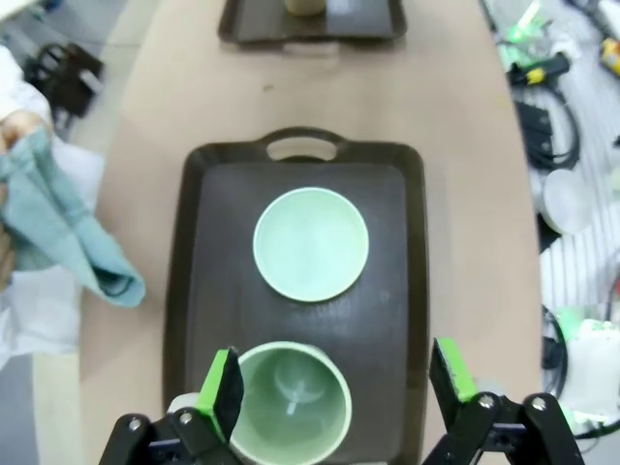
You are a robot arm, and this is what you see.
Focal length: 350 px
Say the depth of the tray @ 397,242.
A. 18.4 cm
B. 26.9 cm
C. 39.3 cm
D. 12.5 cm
C
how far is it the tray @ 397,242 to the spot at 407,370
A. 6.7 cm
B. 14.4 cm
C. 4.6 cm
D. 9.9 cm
B
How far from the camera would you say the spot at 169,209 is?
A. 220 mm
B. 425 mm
B
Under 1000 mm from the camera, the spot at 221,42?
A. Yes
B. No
A
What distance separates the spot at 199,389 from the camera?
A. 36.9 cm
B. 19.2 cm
A
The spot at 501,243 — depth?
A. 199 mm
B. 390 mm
B
